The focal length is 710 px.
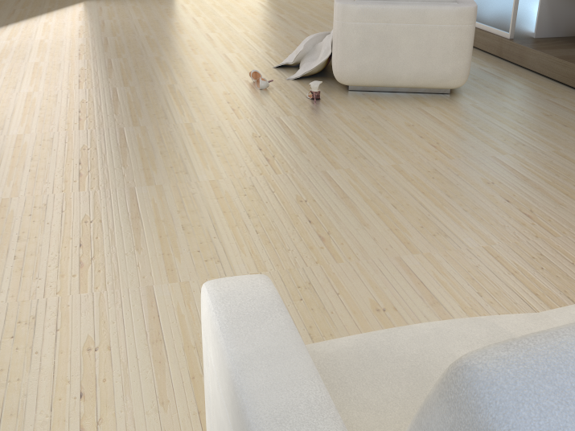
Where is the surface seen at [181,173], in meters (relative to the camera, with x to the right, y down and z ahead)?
(-0.50, -0.20, 3.36)

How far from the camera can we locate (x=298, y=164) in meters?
3.49

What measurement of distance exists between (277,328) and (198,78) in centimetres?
407

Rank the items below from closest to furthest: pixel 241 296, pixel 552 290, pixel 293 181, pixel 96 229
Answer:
pixel 241 296
pixel 552 290
pixel 96 229
pixel 293 181

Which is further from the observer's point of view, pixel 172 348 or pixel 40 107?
pixel 40 107

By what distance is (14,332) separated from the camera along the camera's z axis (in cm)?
215

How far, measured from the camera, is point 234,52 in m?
5.81

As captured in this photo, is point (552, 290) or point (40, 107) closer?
point (552, 290)

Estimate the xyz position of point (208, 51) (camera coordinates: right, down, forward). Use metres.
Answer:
(-0.65, -1.35, 5.86)

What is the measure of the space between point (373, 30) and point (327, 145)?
1128 mm

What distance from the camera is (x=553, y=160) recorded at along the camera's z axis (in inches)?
141

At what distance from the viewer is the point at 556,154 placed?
3657 millimetres

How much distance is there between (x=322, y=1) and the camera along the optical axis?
27.9 ft

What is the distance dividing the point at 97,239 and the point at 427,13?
2.67 metres

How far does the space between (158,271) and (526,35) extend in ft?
13.9

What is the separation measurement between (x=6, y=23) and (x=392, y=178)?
5.08 meters

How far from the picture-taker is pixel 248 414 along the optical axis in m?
0.99

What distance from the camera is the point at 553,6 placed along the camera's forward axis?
18.3 feet

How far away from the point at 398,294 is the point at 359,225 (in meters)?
0.54

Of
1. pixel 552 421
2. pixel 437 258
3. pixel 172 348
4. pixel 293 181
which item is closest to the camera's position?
pixel 552 421

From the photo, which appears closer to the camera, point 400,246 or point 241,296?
point 241,296

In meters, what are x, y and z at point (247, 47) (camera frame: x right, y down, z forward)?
(-0.34, -1.42, 6.02)

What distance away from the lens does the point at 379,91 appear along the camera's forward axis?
15.6ft
